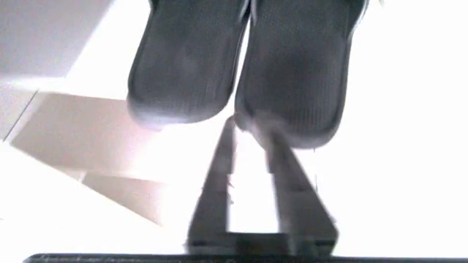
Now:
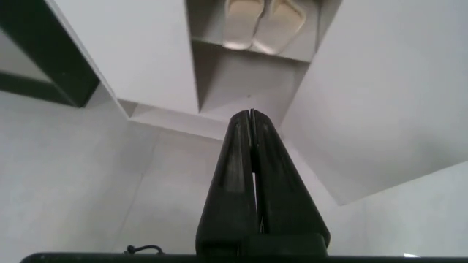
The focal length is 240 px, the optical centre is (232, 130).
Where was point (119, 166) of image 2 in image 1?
out of view
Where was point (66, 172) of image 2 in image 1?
out of view
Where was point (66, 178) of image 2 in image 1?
out of view
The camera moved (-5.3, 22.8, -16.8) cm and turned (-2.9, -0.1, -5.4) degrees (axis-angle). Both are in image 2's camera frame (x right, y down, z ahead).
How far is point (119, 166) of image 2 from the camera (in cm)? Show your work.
In image 1: out of view, so can't triangulate
Depth ≈ 83.8 cm
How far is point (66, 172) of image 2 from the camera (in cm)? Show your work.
In image 1: out of view, so can't triangulate
Depth ≈ 83.2 cm
